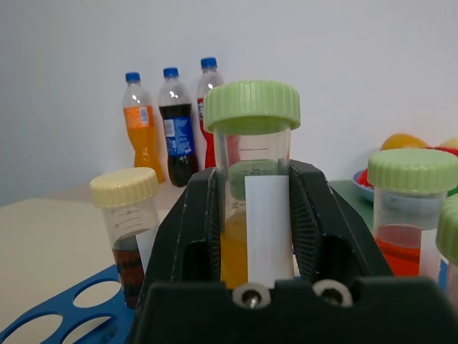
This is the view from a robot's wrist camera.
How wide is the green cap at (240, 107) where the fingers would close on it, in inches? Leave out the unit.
0.6

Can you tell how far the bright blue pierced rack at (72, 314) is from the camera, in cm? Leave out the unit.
16.0

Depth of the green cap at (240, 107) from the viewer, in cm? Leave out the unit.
8.2

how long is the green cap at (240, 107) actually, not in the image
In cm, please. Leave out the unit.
3.0

